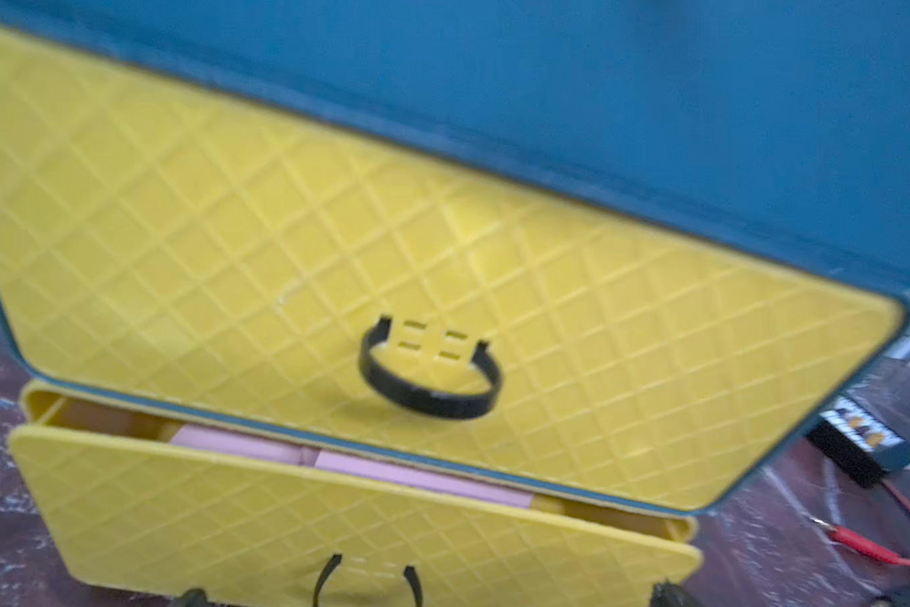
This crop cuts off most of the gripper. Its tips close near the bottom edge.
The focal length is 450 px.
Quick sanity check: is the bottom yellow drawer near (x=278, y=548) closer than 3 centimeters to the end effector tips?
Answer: No
